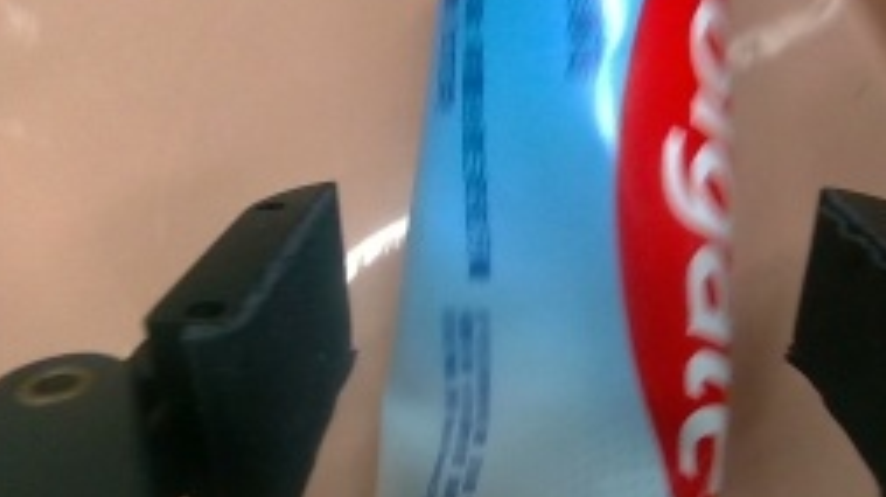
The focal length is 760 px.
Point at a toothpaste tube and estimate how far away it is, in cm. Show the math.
Pixel: (555, 425)
Endpoints: (403, 300), (731, 325)
Span in the image = sqrt((731 - 403)**2 + (325 - 300)**2) = 329 px
Physical span ~ 4.2 cm
Depth = focal length * physical span / span in the image = 760 * 4.2 / 329 = 9.7 cm
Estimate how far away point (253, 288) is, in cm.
8.3
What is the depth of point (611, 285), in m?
0.092
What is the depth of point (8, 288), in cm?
13.5
